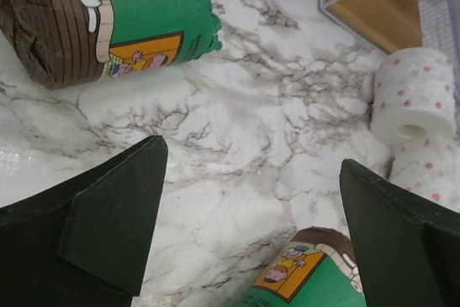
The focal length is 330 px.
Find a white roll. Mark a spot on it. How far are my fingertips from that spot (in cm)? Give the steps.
Where the fingertips would meet: at (250, 167), depth ≈ 14.9 cm
White roll: at (415, 80), depth ≈ 45.5 cm
Ahead = object depth - fingertip depth = 45.5 - 14.9 = 30.6 cm
Right of the fingertips ≈ 21.5 cm
Down from the fingertips ≈ -8.2 cm
Total distance = √(ahead² + right² + down²) = √(30.6² + 21.5² + (-8.2)²) = 38.3 cm
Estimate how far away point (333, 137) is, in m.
0.45
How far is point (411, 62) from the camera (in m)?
0.47
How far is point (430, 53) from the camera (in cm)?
47.5
